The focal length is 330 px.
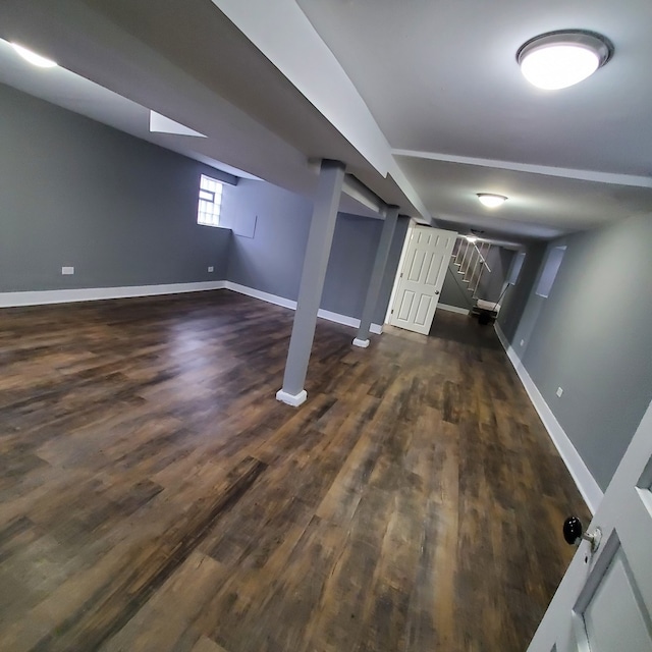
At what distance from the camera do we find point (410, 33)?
4.26 ft

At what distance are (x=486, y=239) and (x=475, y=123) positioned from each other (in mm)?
7663

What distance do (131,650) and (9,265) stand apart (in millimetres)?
4387

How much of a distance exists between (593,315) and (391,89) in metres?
3.13

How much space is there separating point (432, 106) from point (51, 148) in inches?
172

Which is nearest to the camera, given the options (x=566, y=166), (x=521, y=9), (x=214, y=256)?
(x=521, y=9)

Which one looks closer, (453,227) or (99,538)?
(99,538)

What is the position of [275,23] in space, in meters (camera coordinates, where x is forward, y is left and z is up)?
(1.22, 0.19, 1.12)

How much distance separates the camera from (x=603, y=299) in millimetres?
3291

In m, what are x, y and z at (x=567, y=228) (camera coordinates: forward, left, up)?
(4.65, -3.40, 1.37)

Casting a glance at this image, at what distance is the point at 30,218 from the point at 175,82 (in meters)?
3.35

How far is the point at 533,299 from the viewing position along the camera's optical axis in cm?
611

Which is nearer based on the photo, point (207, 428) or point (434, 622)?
point (434, 622)

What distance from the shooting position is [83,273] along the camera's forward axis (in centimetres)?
459

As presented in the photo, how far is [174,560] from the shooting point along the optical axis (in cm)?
150

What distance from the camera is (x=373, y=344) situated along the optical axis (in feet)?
18.6

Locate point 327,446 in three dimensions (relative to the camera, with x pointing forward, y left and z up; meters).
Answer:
(2.59, -0.01, -0.94)

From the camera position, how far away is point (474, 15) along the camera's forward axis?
3.73 feet

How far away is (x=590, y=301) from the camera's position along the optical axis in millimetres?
3604

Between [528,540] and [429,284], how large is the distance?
5.40 metres

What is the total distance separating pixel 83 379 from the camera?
109 inches

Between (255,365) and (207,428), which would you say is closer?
(207,428)

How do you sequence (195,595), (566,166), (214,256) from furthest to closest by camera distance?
(214,256)
(566,166)
(195,595)
